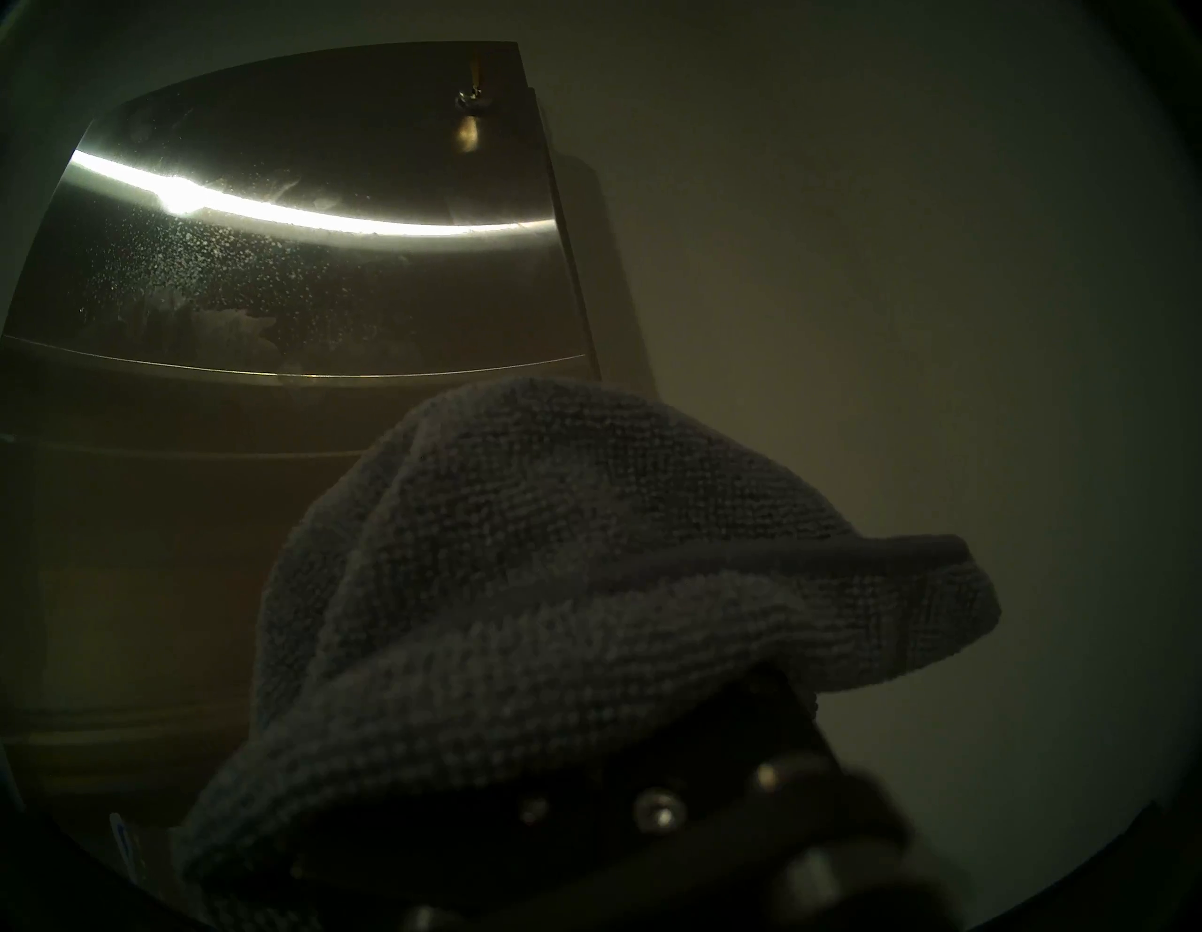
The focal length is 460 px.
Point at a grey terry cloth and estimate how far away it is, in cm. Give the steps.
Location: (548, 564)
Edge pixels: (443, 394), (596, 755)
Size in pixels = sqrt((596 - 443)^2 + (755 - 394)^2) = 392 px
Physical size ≈ 6.0 cm
Distance from the camera = focal length * physical size / size in pixels = 460 * 6.0 / 392 = 7.0 cm
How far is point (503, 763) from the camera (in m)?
0.051
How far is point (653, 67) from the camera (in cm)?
35.6
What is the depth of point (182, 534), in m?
0.143
